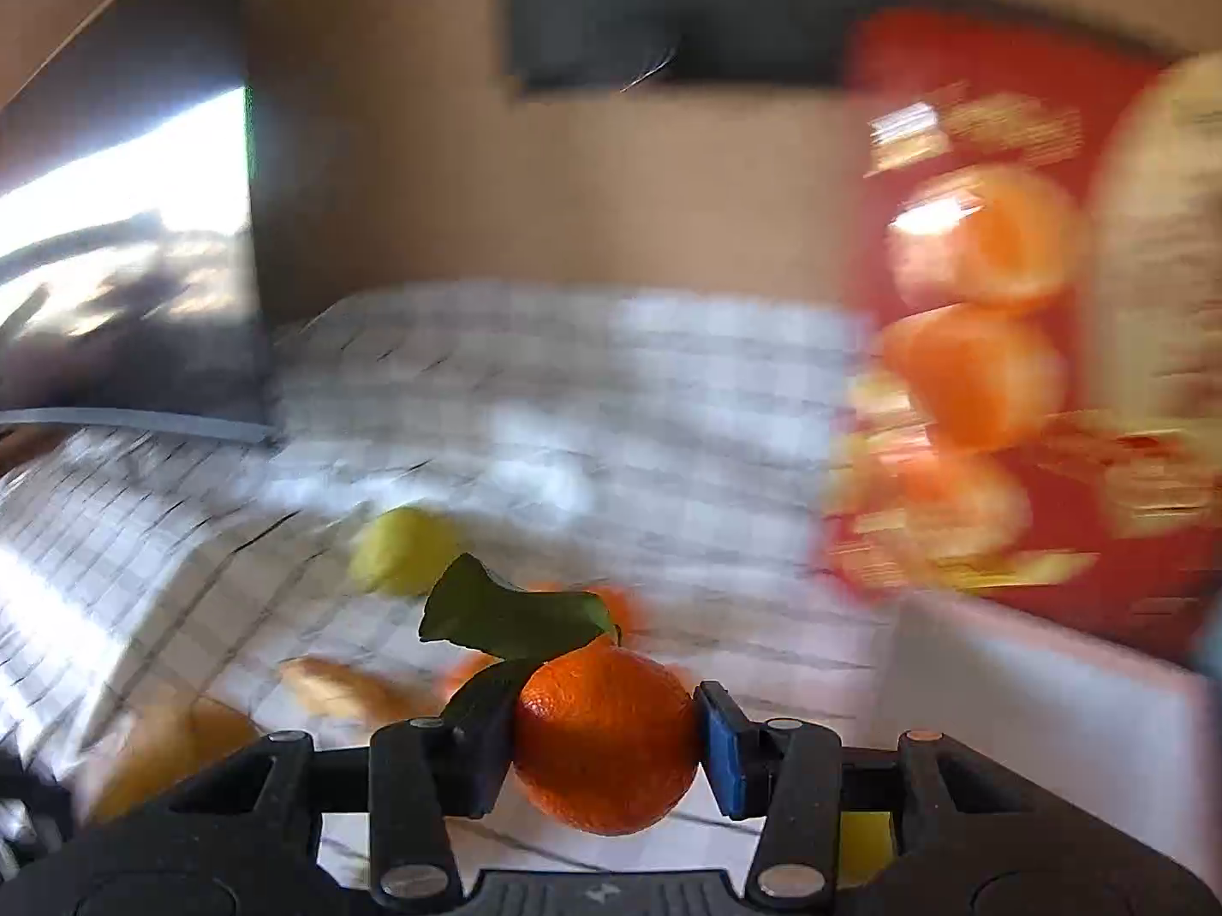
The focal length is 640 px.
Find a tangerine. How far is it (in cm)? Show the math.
Position in the image: (607, 736)
Edges: (520, 697), (691, 783)
Size in pixels = √((691 - 520)² + (783 - 697)²) = 191 px
Physical size ≈ 3.8 cm
Depth = focal length · physical size / size in pixels = 640 · 3.8 / 191 = 12.7 cm
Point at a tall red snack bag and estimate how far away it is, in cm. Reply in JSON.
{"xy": [1064, 415], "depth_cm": 24.0}
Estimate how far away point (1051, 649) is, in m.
0.27
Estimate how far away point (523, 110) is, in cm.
35.6
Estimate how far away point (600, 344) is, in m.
0.44
